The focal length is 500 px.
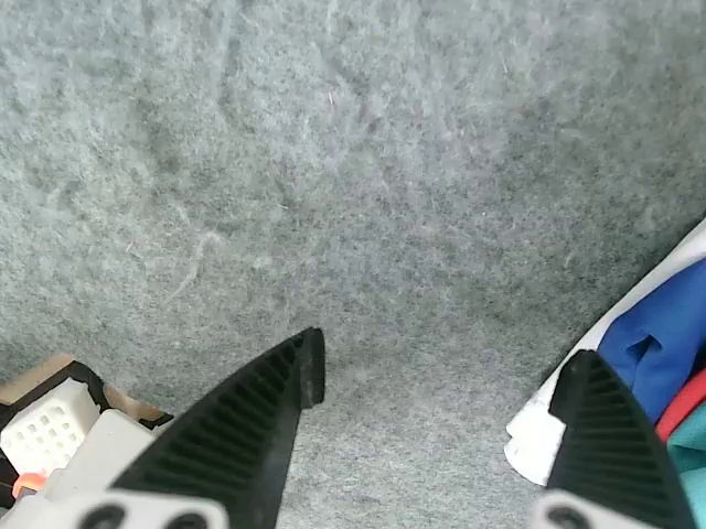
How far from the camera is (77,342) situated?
0.782ft

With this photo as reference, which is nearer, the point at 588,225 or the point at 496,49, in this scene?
the point at 496,49

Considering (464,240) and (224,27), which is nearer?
(224,27)

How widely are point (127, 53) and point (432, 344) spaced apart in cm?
16.5

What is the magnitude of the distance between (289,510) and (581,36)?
27.8cm

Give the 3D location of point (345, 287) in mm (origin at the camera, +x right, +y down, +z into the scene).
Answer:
(-8, 9, 212)

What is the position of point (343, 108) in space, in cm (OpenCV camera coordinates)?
(-0.7, -5.5, 17.6)

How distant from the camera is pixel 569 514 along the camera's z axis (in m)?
0.07

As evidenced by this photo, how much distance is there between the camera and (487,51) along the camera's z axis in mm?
164

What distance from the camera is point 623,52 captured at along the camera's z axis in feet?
0.53

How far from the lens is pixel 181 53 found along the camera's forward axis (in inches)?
6.73

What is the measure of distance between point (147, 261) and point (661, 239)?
0.682 feet

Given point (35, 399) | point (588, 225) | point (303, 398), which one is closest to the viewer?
point (303, 398)

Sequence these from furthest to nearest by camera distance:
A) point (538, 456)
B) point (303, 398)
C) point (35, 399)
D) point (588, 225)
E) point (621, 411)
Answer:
point (35, 399)
point (538, 456)
point (588, 225)
point (303, 398)
point (621, 411)

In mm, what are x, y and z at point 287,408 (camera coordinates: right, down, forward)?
(-16, 31, 107)

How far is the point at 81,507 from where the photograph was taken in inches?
2.80

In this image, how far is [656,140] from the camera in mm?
174

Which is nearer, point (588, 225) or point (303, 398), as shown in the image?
point (303, 398)

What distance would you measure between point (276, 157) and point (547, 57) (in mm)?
100

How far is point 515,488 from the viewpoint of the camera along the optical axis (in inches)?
10.59

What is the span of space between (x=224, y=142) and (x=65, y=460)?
0.621ft

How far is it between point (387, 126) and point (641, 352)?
0.389 feet

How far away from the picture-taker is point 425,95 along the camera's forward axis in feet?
0.56
